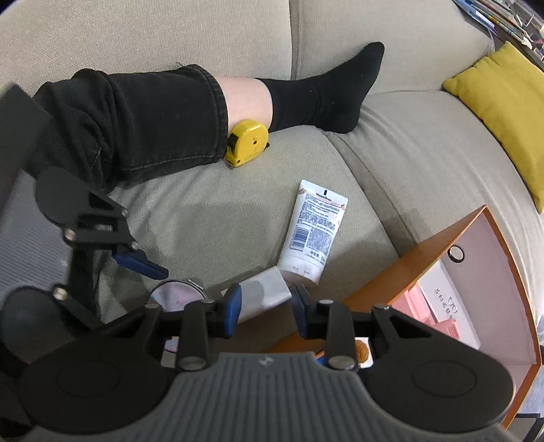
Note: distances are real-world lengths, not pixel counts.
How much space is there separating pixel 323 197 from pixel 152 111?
19.7 cm

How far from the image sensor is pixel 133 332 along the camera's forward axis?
7.1 centimetres

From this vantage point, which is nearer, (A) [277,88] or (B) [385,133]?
(A) [277,88]

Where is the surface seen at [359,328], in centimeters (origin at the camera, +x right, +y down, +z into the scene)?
(3.3, 3.8, 8.4)

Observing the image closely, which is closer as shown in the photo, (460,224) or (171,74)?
(460,224)

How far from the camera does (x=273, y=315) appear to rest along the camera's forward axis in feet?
0.73

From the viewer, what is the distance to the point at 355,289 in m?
0.24

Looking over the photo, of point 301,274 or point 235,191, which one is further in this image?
point 235,191

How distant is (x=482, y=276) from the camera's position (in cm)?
18.4

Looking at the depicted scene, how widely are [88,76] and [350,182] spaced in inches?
12.55

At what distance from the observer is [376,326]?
7.5cm

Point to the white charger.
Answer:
(263,295)

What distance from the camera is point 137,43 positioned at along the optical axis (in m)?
0.20

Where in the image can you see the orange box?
(401, 272)

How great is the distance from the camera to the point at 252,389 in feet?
0.15

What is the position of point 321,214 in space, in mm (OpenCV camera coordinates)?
(52, -13, 247)

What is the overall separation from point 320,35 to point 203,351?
407 mm

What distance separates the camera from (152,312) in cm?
7.9

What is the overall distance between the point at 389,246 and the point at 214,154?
228 millimetres
